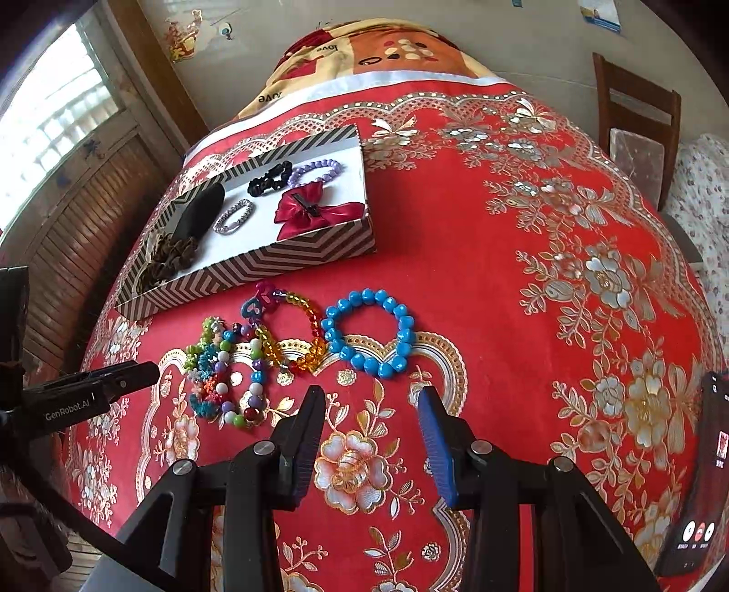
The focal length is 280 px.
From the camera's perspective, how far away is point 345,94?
1.206 ft

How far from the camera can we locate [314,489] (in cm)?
14.2

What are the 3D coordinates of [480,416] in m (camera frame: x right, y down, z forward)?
(0.063, 0.052, 0.141)

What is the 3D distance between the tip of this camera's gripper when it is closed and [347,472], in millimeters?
51

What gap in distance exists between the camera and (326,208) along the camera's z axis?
24.5 centimetres

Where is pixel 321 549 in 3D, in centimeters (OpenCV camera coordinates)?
(-2.6, 13.0, 12.1)

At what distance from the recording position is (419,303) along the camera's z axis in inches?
7.35

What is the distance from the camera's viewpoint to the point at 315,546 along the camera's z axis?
0.402ft

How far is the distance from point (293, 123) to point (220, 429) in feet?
1.53

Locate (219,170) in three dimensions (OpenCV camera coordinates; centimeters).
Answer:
(-27.0, -28.1, 40.8)

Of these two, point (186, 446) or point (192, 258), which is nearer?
point (186, 446)

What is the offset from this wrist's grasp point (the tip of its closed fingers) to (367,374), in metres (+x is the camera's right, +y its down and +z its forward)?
(-0.001, -0.005, 0.042)

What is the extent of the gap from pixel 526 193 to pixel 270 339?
26.3 cm

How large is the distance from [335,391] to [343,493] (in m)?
0.06

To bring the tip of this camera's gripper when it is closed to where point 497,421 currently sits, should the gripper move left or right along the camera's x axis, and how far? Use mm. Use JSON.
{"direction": "right", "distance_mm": 71}

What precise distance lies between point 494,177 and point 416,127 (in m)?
0.17

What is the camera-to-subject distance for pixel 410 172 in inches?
10.63

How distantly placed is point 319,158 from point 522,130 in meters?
0.29

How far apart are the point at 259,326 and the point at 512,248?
203 millimetres

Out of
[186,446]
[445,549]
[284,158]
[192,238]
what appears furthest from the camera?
[284,158]

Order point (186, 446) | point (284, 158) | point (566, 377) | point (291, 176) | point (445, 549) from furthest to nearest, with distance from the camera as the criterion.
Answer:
1. point (284, 158)
2. point (291, 176)
3. point (186, 446)
4. point (566, 377)
5. point (445, 549)

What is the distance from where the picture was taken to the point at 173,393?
0.663ft

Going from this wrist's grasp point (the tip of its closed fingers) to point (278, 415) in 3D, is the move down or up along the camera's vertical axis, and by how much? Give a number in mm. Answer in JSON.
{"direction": "down", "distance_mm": 24}

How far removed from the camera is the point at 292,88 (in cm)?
40.1

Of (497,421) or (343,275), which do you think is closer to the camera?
(497,421)

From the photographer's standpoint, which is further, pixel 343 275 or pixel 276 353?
pixel 343 275

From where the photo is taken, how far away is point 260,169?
343 millimetres
